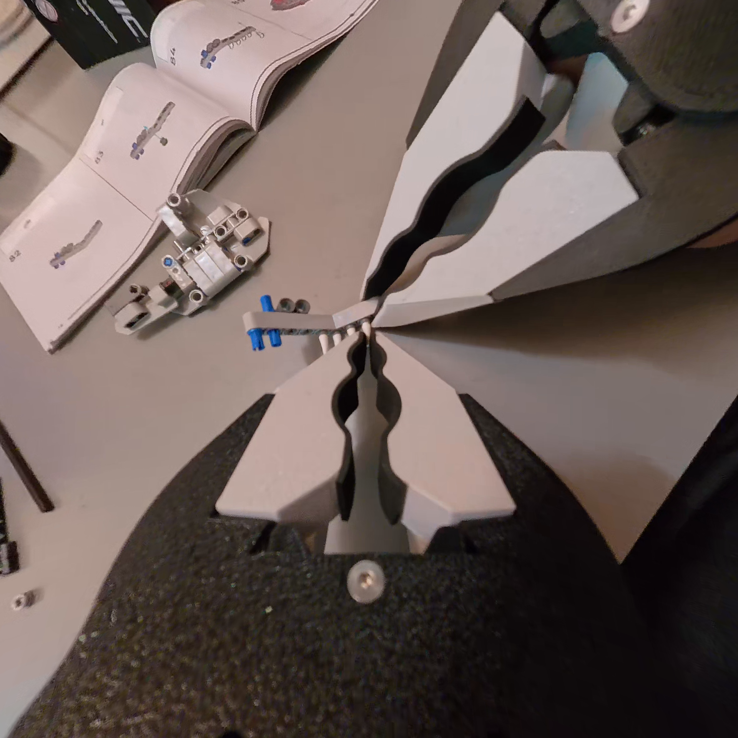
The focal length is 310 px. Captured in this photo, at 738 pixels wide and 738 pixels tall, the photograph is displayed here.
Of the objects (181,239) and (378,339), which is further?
(181,239)

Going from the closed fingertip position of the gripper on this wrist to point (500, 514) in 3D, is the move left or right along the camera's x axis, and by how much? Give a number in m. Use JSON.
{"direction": "right", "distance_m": 0.027}

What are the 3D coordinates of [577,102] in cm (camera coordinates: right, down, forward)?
(6.1, -7.7, 9.0)

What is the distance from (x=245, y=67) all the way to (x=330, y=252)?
5.58 inches

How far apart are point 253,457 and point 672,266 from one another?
7.13 inches

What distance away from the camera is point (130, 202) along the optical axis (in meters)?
0.209

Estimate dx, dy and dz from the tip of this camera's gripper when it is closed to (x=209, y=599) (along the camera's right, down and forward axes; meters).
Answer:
(-0.025, 0.050, -0.105)

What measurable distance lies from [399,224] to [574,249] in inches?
2.41

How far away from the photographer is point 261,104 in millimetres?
199

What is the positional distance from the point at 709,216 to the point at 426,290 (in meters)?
0.071

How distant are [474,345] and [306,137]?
172 millimetres

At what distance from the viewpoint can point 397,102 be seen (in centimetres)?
18.7

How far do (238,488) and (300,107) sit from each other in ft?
0.792

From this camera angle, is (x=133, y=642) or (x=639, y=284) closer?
(x=133, y=642)

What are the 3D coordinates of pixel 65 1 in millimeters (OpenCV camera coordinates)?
(-227, -275, 231)

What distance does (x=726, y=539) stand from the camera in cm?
11.6

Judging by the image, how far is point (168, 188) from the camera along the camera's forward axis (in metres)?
0.196

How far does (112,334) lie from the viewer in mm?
191

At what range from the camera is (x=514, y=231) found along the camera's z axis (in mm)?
90

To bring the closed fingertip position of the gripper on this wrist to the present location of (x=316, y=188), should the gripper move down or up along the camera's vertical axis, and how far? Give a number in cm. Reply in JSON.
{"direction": "up", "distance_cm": 9.4}

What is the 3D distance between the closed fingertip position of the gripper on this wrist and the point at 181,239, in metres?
0.120

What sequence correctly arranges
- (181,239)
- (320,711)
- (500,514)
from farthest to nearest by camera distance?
(181,239), (500,514), (320,711)

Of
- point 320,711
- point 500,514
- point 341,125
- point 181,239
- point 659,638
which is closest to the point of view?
point 320,711

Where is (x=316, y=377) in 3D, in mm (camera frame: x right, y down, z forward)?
(-18, 3, 104)

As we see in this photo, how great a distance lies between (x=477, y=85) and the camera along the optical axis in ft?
0.295

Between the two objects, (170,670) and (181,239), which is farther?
(181,239)

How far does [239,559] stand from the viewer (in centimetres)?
5.6
